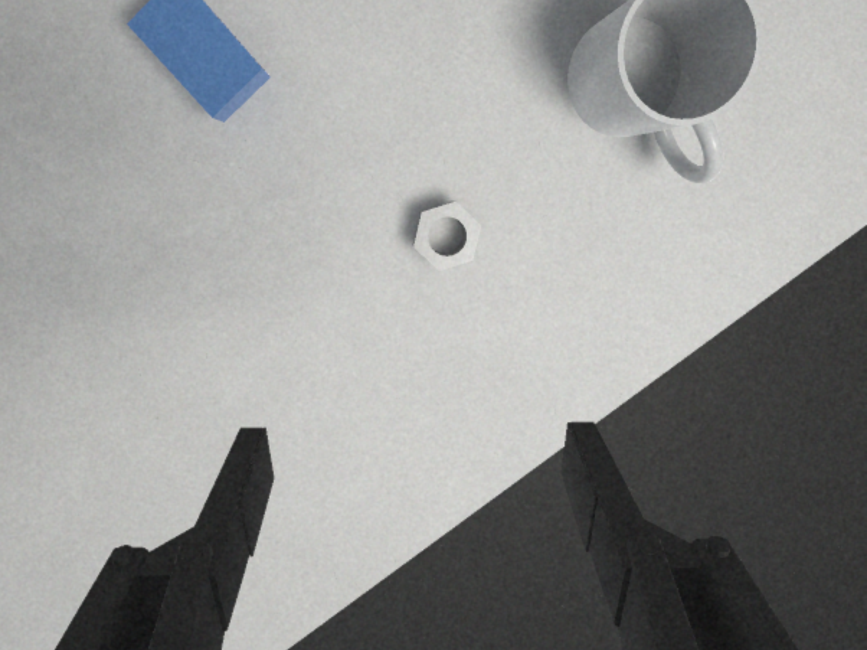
lateral gap from the jaws to the block: left 4.7in
finger alignment to the mug: right 6.3in; up 2.9in
fingertip offset to the spot at pixel [762, 69]: right 8.7in; up 2.8in; forward 11.3in
wrist cam up-down from the tool axis to the spot at pixel [187, 3]: up 4.3in
the nut horizontal side vs hand: right
